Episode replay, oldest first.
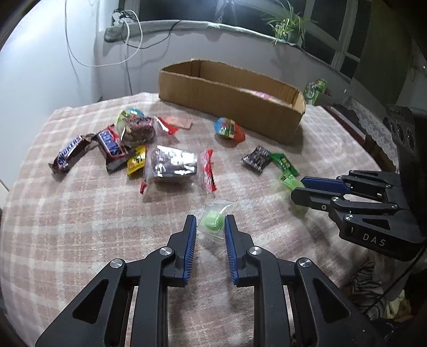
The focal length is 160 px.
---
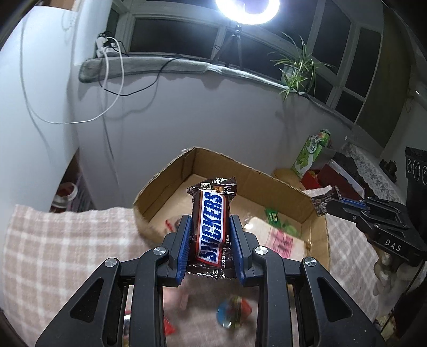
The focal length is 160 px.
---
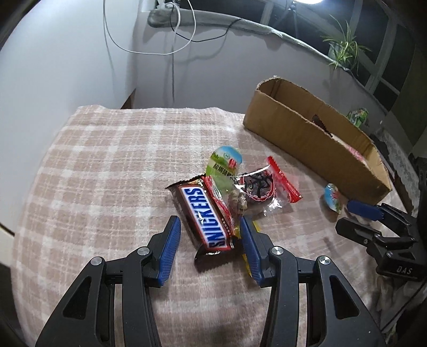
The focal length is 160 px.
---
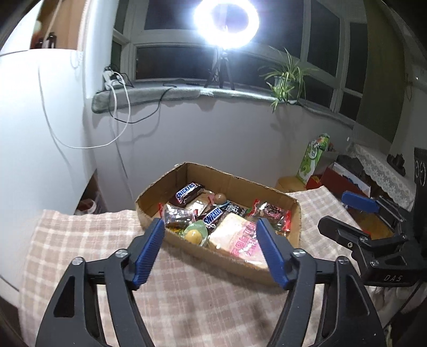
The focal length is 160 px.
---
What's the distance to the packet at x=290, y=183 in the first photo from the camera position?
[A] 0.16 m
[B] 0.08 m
[A] 0.16 m
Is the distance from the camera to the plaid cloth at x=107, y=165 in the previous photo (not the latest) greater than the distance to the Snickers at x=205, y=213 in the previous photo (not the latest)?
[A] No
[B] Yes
[B] Yes
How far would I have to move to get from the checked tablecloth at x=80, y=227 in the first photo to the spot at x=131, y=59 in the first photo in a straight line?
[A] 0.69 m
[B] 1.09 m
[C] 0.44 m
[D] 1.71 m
[A] 0.69 m
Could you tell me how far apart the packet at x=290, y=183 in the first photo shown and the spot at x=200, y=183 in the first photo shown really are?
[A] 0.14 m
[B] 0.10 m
[B] 0.10 m
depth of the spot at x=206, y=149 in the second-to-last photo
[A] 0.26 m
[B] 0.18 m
[B] 0.18 m
